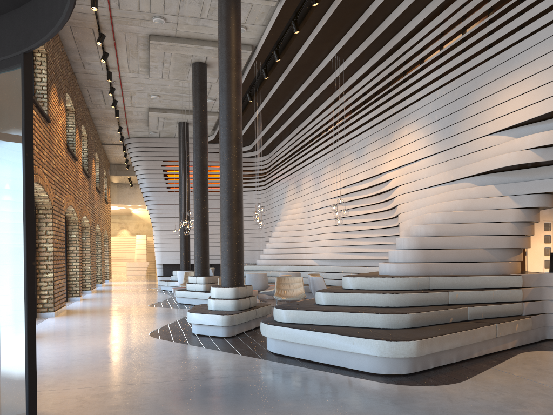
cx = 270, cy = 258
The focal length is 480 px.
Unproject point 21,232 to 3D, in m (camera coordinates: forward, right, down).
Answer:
(2.99, -1.57, -0.17)

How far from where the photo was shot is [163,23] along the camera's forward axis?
10.1 m

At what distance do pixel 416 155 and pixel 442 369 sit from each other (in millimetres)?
4777

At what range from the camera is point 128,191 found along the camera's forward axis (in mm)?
31823

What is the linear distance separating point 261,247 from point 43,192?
11529mm

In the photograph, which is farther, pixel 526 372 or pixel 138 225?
pixel 138 225

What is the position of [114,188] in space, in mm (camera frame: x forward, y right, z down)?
(31313, -10273, -4649)

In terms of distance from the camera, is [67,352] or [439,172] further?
[439,172]

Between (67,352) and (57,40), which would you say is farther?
(57,40)

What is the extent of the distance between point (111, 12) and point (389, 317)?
844cm

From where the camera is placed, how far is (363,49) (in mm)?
9792

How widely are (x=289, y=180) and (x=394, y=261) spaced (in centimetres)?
1012

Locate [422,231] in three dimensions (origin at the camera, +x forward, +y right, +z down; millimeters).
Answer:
(6822, 2165, -394)

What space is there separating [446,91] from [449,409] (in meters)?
5.78

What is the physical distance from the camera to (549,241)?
859 cm

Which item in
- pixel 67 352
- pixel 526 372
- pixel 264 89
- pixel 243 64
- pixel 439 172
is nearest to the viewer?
pixel 526 372

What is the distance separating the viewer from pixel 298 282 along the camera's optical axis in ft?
32.3

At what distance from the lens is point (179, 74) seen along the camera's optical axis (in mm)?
12581

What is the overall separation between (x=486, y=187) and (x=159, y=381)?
5.14m

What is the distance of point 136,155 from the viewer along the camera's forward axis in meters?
19.8

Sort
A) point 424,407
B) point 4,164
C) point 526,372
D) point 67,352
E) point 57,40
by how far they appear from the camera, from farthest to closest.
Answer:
point 57,40
point 67,352
point 526,372
point 424,407
point 4,164

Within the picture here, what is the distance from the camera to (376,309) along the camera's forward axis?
5531mm

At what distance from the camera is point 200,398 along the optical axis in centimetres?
399
